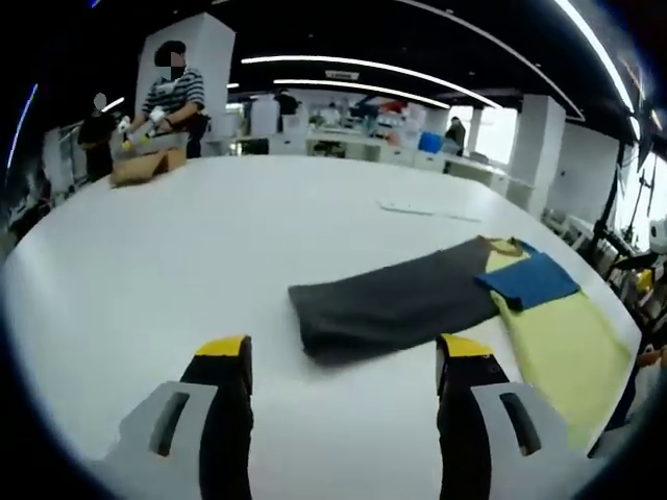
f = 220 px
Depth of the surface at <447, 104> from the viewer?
Approximately 520.8 cm

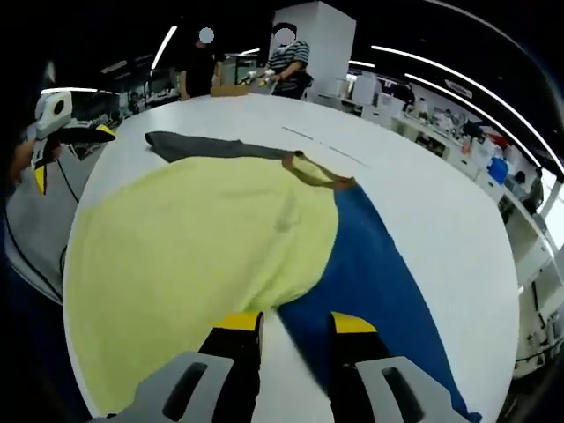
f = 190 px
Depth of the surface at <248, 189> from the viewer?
Approximately 23.8 cm

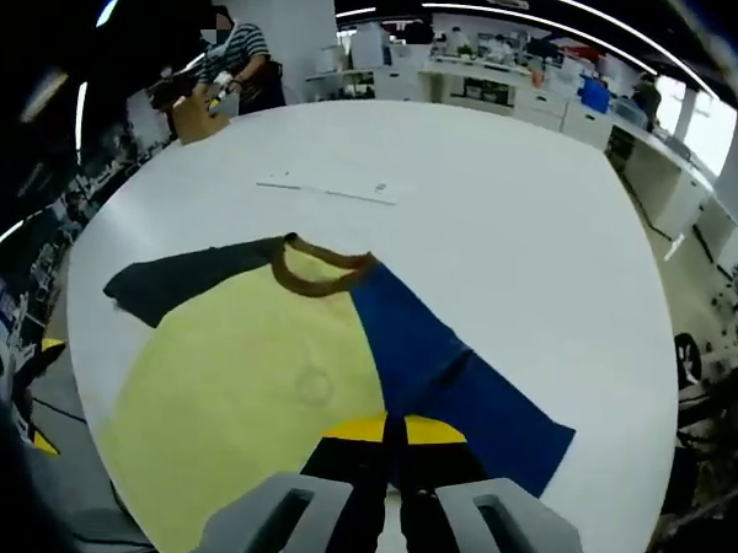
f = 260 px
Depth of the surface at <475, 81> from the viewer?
Approximately 321.6 cm

